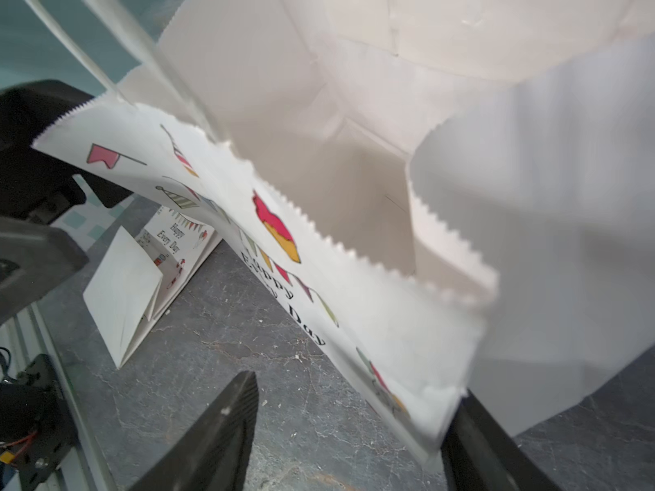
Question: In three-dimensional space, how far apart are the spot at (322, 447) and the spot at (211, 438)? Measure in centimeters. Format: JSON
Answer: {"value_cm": 24.2}

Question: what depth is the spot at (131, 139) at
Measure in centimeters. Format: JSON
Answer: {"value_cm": 11.8}

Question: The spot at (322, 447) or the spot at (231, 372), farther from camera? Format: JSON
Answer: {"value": "spot at (231, 372)"}

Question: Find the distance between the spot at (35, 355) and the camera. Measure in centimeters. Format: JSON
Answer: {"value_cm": 51.2}

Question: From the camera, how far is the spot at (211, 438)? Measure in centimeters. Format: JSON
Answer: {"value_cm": 7.0}

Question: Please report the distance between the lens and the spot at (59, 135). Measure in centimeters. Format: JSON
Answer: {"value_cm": 12.5}

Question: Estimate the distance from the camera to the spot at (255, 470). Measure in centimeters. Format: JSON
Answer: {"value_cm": 28.3}

